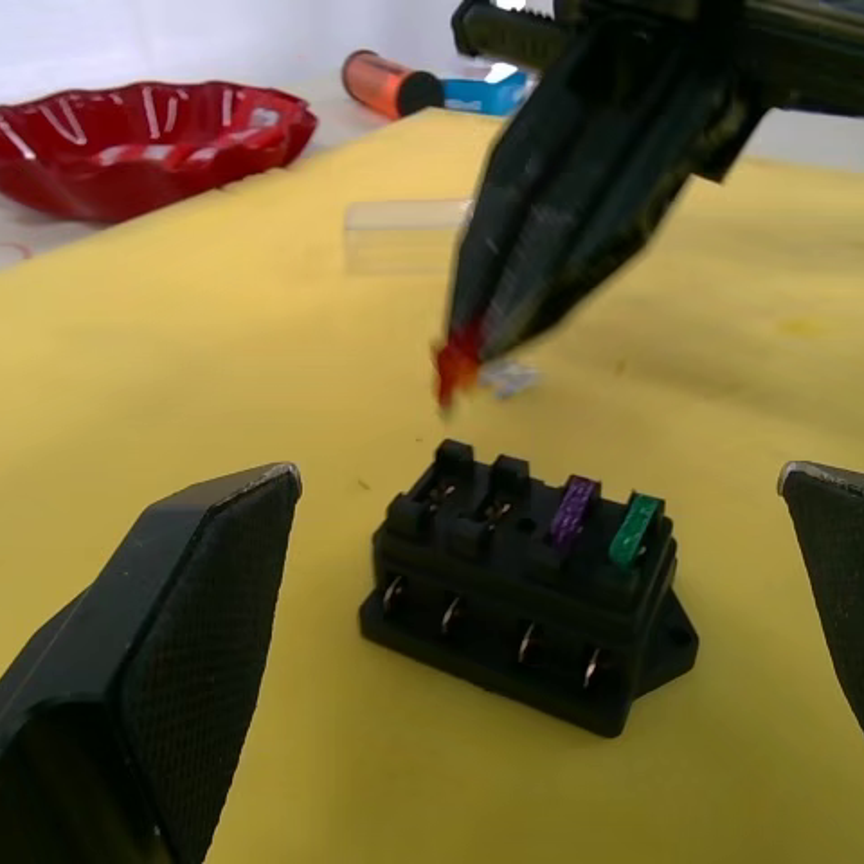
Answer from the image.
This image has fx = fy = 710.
the black fuse box length (cm)	8
measured distance the pale fuse seen at (515, 377) to the green fuse seen at (632, 533) (cm)	13
the black fuse box span across (cm)	5
the black fuse box distance from lens (cm)	15
deeper of the purple fuse seen at (569, 512) and the pale fuse seen at (515, 377)	pale fuse
